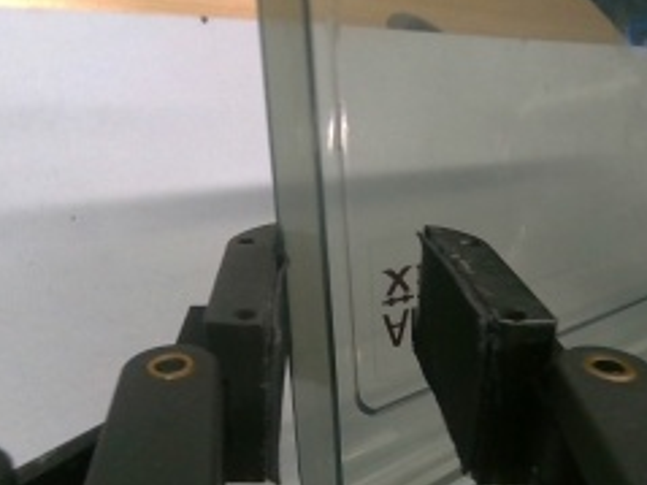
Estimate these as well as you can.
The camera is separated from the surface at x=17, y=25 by 0.171 meters.
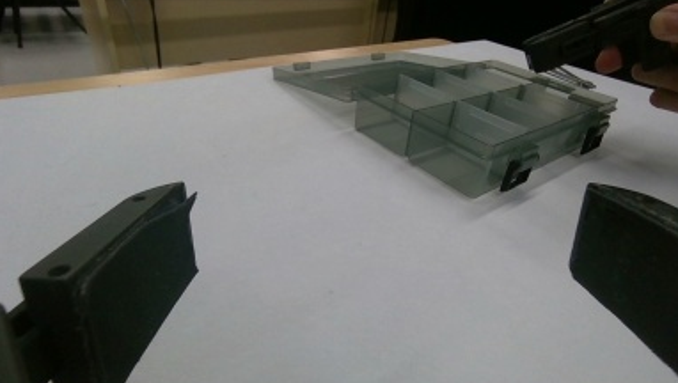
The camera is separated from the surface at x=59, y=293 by 0.055 meters.
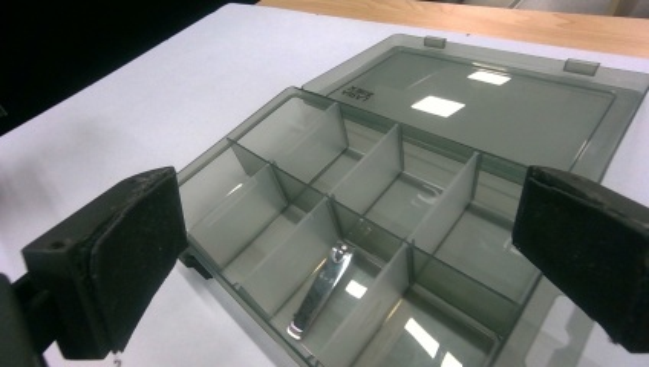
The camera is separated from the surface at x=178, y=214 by 0.083 meters.
